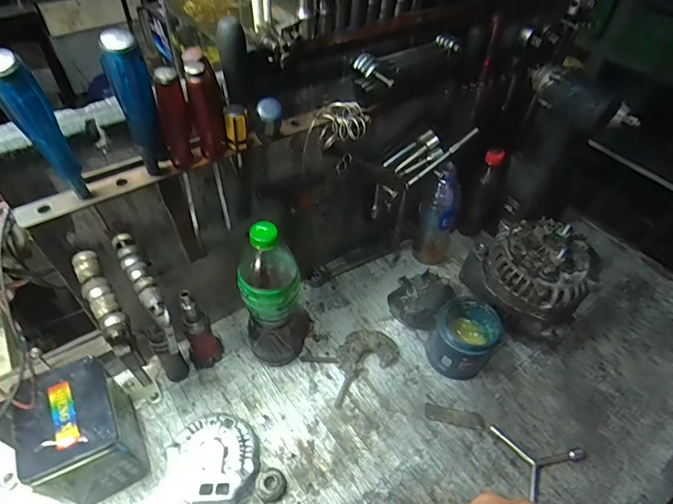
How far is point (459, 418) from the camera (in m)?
0.612
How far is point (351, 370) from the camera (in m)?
0.639
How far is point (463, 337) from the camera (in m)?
0.603
